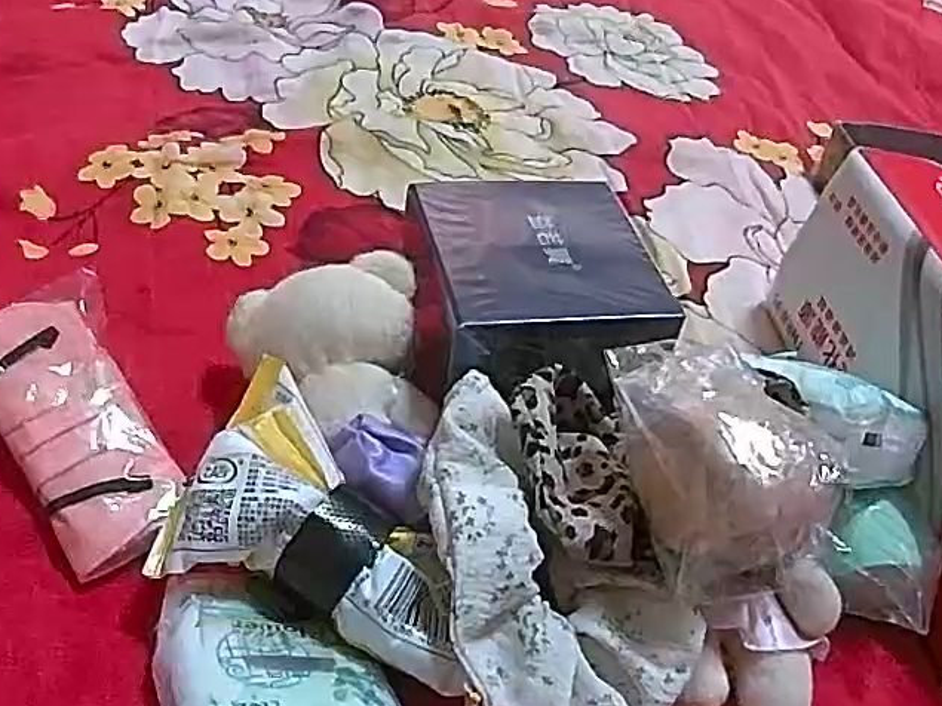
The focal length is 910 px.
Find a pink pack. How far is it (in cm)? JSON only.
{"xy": [67, 426], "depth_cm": 27.2}
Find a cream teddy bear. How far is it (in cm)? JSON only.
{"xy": [331, 337], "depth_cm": 27.8}
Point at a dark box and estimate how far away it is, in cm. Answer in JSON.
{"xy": [539, 270], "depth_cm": 27.3}
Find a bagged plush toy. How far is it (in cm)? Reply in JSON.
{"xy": [724, 478], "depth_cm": 21.4}
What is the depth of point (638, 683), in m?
0.227
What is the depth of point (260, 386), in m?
0.269
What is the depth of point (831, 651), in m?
0.259
